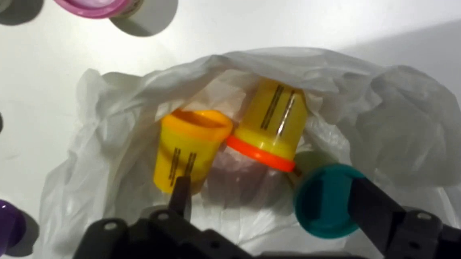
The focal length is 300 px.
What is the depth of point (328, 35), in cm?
21.3
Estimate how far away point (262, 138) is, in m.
0.189
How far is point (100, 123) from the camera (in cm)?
15.7
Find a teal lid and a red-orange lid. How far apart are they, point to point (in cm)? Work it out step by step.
Teal lid: at (325, 197), depth ≈ 19.4 cm
Red-orange lid: at (260, 154), depth ≈ 18.8 cm
Offset in the image plane ≈ 5.2 cm
Depth offset = 19.4 - 18.8 = 0.6 cm
Straight-line distance = √(offset in the image plane² + depth offset²) = √(5.2² + 0.6²) = 5.2 cm
